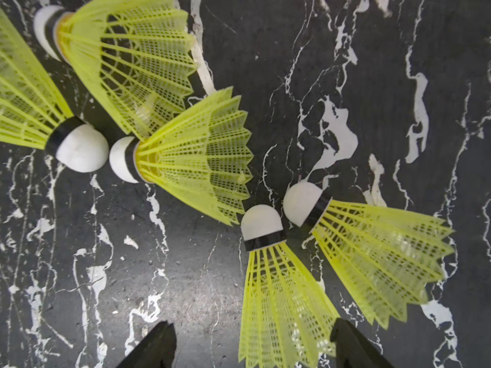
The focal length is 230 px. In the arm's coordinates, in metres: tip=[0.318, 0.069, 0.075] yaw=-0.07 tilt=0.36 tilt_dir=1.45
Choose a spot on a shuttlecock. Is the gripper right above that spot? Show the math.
Shuttlecock: at (290, 315)
Going straight down, the gripper lands at: (255, 290)
Error right in the image ≈ 0.018 m
Error up in the image ≈ -0.005 m
Image right, in the arm's axes = (cos(yaw), sin(yaw)) = (cos(-0.07), sin(-0.07)) = (0.998, -0.070)
Image up, in the arm's axes = (-sin(yaw), cos(yaw)) = (0.070, 0.998)
Move = error right * image right + error up * image up = 0.018 * (0.998, -0.070) + (-0.005) * (0.070, 0.998) = (0.018, -0.006) m
Target = tip + move = (0.318, 0.069) + (0.018, -0.006) = (0.336, 0.063) m
Distance to move = sqrt(0.018^2 + (-0.006)^2) = 0.019 m
Lined up (within 0.02 m)? 0.019 < 0.02, so yes
